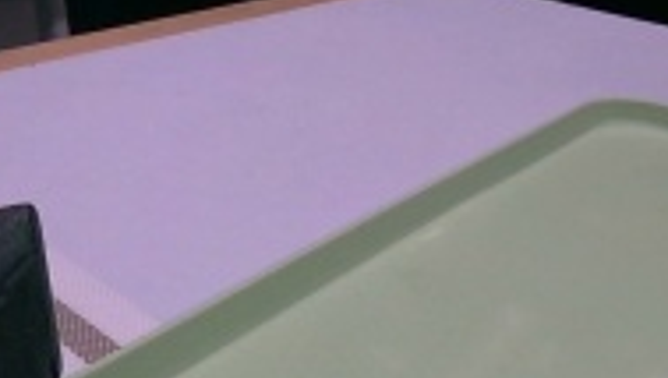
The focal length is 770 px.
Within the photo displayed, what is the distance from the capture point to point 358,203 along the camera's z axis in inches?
12.34

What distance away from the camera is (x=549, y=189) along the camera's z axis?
1.066ft

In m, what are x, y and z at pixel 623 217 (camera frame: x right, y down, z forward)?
(0.117, 0.012, 0.306)

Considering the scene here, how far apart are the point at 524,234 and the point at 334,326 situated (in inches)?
3.73

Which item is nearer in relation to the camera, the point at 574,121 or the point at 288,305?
the point at 288,305

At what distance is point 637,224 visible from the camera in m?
0.30

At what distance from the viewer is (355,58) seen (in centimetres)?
49.6

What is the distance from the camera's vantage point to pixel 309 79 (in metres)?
0.45

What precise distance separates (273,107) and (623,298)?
215mm

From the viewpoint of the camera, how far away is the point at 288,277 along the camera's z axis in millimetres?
243

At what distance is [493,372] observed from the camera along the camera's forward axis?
0.21 meters

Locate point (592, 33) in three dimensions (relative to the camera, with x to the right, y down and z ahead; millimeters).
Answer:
(192, -114, 575)

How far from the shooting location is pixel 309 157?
0.35 m

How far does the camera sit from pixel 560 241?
28.6 centimetres

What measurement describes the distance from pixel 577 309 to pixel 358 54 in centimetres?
29.1

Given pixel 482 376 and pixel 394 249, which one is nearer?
pixel 482 376

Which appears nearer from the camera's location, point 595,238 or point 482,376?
point 482,376

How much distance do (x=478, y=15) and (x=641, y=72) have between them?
6.24 inches

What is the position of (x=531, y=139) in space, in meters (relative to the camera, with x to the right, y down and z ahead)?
(0.090, -0.022, 0.350)

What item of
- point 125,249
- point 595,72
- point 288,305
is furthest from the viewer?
point 595,72

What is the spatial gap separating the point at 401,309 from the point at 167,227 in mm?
99

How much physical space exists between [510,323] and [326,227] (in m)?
0.09

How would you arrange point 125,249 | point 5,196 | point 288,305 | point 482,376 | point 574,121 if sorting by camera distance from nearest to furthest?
point 482,376, point 288,305, point 125,249, point 5,196, point 574,121
